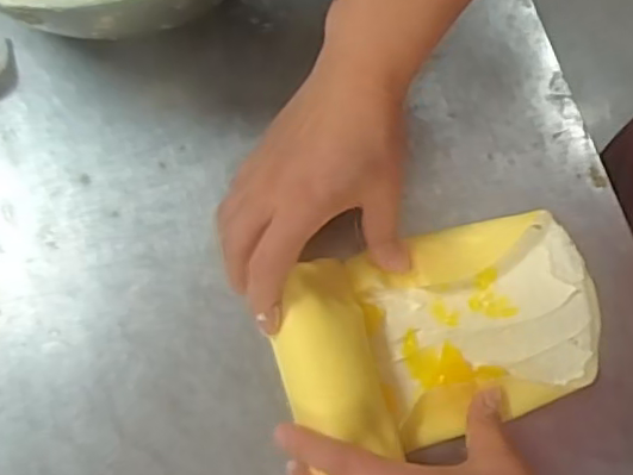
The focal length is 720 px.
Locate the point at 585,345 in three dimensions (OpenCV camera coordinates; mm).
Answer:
(154, 62, 406)

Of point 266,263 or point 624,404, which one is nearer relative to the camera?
point 266,263

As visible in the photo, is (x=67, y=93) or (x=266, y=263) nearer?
(x=266, y=263)

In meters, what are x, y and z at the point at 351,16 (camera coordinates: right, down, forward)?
(0.016, -0.105, 0.339)

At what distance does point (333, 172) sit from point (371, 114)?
0.110 ft

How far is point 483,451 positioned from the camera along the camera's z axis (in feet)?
1.155

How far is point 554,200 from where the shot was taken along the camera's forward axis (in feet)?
1.412

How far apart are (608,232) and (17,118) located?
36.5 centimetres

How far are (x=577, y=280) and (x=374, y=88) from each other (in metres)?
0.171

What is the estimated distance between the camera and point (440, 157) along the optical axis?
436mm

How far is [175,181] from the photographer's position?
0.432 m

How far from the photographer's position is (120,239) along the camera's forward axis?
42.5 cm

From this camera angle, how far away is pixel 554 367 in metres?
0.403

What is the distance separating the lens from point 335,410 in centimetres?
36.7

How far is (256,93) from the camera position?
44.9 centimetres

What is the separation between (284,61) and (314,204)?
13.4 cm

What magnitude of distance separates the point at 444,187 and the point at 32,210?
245 millimetres

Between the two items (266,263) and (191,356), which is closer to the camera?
(266,263)

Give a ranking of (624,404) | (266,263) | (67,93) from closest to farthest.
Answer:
(266,263)
(624,404)
(67,93)

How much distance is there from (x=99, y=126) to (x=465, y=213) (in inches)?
8.96

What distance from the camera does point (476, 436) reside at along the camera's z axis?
1.198 feet

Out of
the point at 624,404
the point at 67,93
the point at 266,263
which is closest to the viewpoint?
the point at 266,263

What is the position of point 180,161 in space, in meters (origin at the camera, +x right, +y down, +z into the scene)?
(-0.082, -0.046, 0.435)
